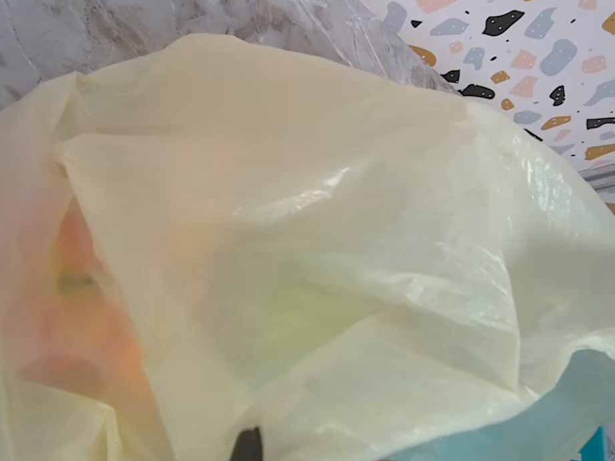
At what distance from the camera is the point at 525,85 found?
0.617m

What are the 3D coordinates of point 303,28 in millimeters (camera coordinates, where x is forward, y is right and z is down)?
(393, -6, -169)

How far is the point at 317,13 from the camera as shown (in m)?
0.412

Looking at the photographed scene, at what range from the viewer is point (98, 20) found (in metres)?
0.256

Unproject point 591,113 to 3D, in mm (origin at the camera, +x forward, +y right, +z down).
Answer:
(665, 398, -157)

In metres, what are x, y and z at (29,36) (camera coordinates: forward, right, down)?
(0.226, -0.152, -0.099)

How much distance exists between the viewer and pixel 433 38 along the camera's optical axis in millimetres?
546

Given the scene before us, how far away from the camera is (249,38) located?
13.51 inches

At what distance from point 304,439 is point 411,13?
20.41 inches

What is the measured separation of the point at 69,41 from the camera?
0.241 meters

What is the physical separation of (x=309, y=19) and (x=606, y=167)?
62.7 centimetres

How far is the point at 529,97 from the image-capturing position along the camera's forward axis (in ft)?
2.096

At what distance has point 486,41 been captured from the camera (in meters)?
0.550

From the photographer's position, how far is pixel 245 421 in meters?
0.096
